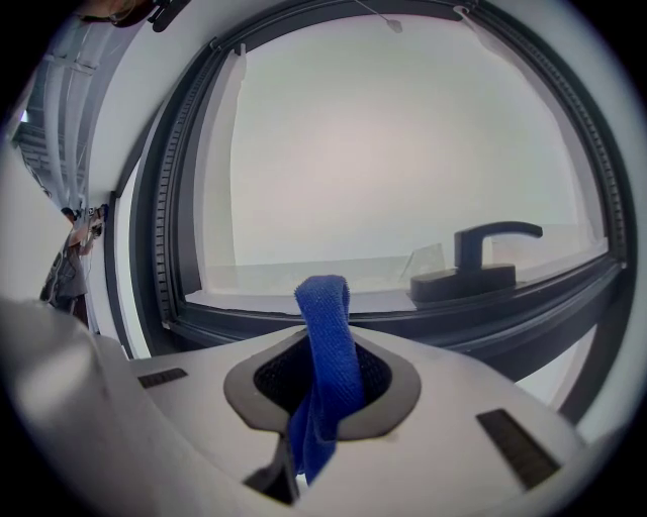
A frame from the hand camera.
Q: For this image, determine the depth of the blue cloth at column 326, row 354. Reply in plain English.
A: Roughly 0.054 metres.
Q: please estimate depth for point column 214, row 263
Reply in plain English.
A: 0.228 metres.
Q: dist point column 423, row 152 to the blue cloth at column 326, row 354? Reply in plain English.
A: It comes to 0.216 metres.
